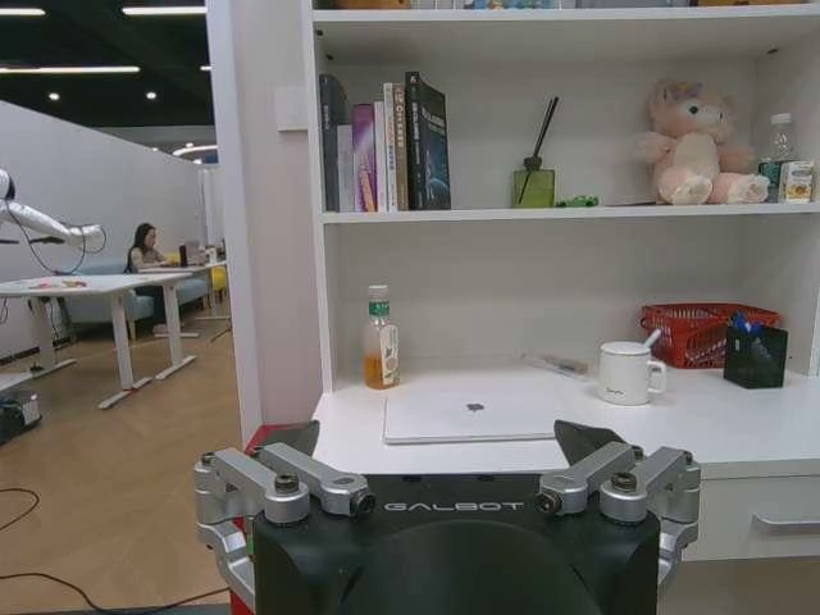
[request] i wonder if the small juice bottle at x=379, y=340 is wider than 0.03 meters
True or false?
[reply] True
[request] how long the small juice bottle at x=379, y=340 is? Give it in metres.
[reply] 0.20
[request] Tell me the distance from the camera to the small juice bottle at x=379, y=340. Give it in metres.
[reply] 0.98
